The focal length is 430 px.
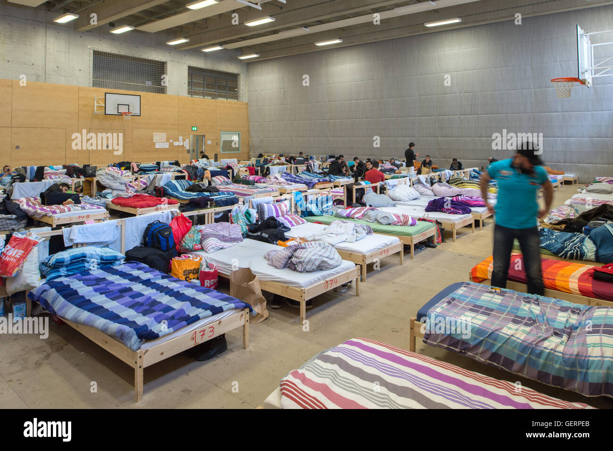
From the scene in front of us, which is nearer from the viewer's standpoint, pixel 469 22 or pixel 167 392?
pixel 167 392

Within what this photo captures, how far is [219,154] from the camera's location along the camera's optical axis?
19578mm

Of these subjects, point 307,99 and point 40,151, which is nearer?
point 40,151

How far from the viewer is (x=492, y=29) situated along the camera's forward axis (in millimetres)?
13969

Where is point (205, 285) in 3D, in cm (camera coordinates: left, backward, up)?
(101, -431, -60)

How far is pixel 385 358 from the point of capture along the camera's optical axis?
245 centimetres

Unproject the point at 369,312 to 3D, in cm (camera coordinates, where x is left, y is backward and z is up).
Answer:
(-62, -417, -84)

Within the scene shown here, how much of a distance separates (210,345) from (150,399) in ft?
2.14

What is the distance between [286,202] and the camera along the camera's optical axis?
21.3ft

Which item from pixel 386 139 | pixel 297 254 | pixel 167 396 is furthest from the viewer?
pixel 386 139

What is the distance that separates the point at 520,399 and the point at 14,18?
16603 millimetres

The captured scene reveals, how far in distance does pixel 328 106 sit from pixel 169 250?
582 inches

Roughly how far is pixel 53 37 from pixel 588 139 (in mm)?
17135

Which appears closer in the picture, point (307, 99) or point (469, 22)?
point (469, 22)

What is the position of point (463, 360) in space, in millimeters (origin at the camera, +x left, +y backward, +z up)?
(-1171, -3207, -1009)

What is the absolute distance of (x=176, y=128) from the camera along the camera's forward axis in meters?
17.4

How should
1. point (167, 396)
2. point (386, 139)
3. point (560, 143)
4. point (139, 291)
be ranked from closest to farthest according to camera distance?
point (167, 396) < point (139, 291) < point (560, 143) < point (386, 139)

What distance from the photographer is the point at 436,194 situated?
913cm

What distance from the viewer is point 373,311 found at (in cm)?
419

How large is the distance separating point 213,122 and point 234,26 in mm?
4737

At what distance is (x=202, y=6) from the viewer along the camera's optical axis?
11812mm

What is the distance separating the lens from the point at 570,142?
42.8ft

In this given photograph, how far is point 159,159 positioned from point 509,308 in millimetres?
16010
